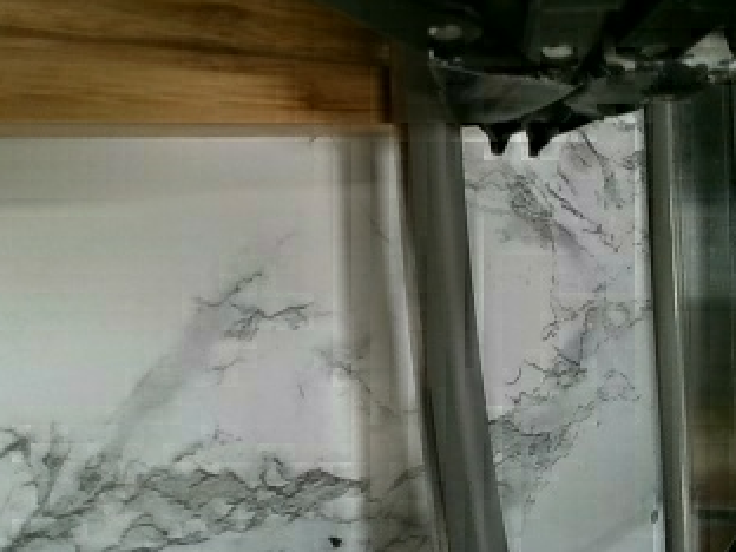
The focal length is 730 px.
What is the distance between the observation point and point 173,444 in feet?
0.55

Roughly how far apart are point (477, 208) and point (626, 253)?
0.10 metres

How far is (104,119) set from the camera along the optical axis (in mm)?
137

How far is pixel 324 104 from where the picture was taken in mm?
170

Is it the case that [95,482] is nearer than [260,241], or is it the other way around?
[95,482]

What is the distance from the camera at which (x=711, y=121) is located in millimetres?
296

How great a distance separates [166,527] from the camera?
16.7cm

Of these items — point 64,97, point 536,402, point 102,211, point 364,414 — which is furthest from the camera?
point 536,402

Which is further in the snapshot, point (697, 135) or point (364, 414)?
point (697, 135)

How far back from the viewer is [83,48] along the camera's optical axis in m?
0.14

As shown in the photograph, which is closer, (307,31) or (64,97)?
(64,97)

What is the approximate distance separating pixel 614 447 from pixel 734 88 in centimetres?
15.4

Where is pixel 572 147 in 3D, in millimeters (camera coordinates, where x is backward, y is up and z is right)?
(-276, 49, 78)

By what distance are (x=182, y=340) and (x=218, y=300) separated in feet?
0.04

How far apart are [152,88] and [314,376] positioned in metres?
0.09

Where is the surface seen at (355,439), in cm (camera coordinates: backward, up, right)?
(-20.4, -4.6, -0.4)

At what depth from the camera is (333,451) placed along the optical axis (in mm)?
198

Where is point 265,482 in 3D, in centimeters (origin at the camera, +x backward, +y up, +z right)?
(-18.4, -5.2, -2.6)

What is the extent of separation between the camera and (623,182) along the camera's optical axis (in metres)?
0.30

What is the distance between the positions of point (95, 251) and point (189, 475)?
0.06 meters

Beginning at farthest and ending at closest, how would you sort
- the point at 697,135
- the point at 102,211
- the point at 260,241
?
the point at 697,135
the point at 260,241
the point at 102,211

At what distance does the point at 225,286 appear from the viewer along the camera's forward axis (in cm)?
17.6

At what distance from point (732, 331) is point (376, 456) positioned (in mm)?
178
